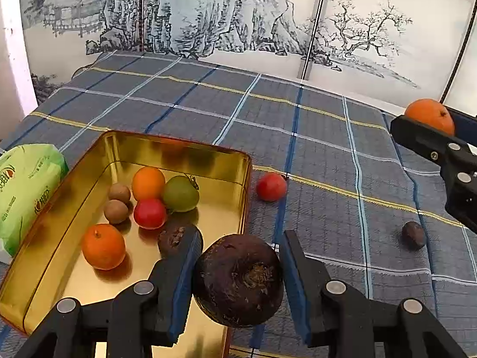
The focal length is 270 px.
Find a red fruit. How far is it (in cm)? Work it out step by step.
Position in the image: (271, 187)
Opposite edges: (271, 172), (271, 202)
Apparent size = 202 - 172 = 30 px
True size ~ 3.4 cm
Distance = focal length * true size / apparent size = 270 * 3.4 / 30 = 30.6 cm
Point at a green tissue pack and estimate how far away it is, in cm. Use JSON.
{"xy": [14, 191], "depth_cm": 18.9}
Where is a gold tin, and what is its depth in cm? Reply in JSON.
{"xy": [62, 204], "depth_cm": 21.2}
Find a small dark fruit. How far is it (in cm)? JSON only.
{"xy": [413, 235], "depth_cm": 25.9}
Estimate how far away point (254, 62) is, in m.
0.731
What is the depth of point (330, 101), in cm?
54.7
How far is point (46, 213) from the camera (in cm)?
18.8
